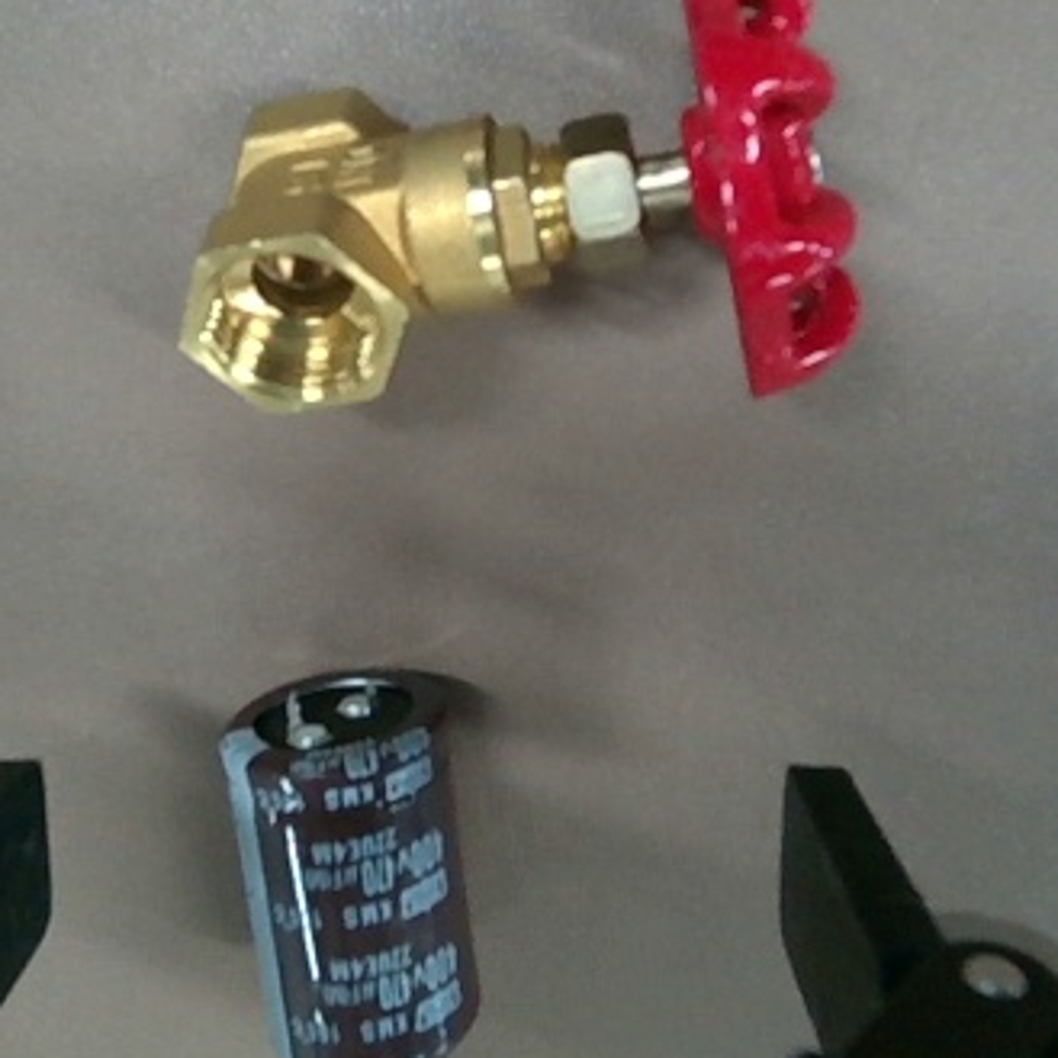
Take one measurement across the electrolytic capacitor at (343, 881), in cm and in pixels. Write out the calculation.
True span ≈ 2.8 cm
Edge pixels: (246, 891), (460, 871)
Span in pixels = √((460 - 246)² + (891 - 871)²) = 215 px
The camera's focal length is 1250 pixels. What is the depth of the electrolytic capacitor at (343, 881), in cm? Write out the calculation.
Distance from the camera = focal length · true span / span in pixels = 1250 · 2.8 / 215 = 16.3 cm
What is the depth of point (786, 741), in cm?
18.1
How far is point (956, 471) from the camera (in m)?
0.173
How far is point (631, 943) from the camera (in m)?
0.187
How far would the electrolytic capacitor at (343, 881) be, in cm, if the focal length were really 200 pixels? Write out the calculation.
Distance from the camera = focal length · true span / span in pixels = 200 · 2.8 / 215 = 2.6 cm
